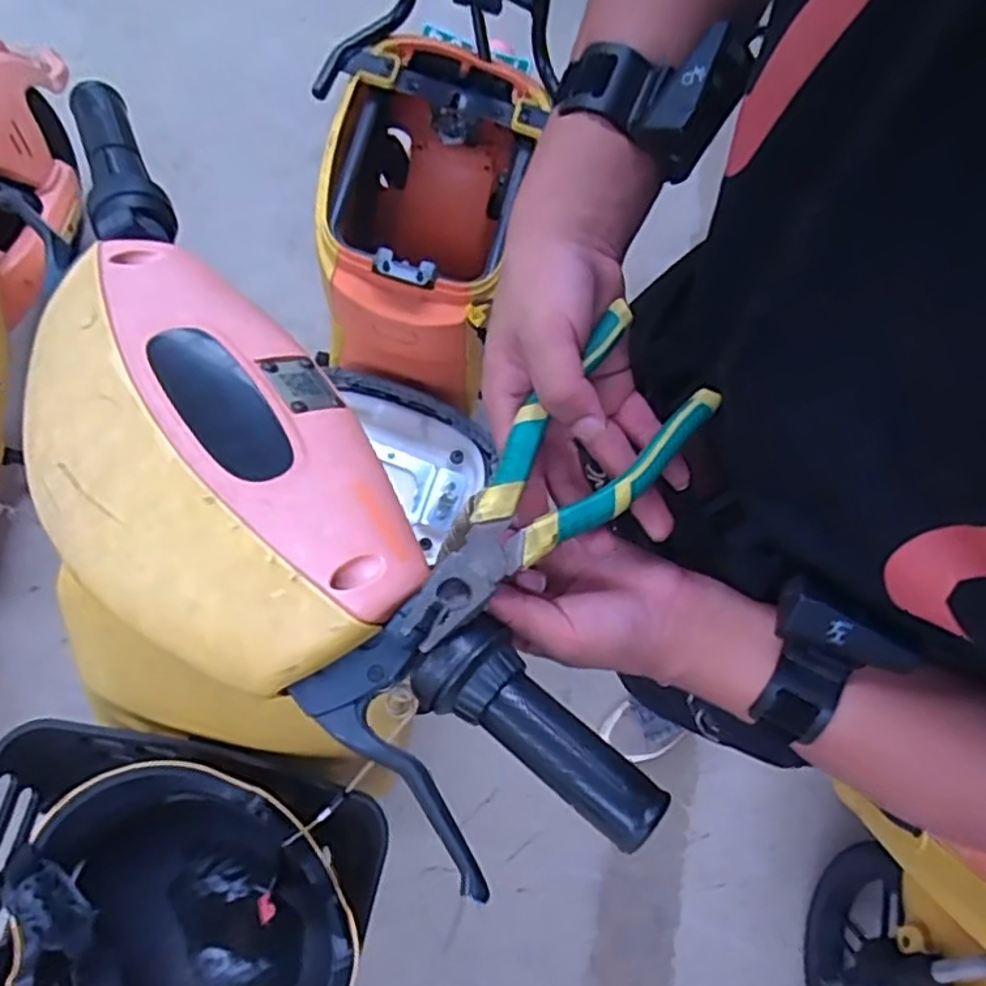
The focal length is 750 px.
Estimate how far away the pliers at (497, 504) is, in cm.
37.5
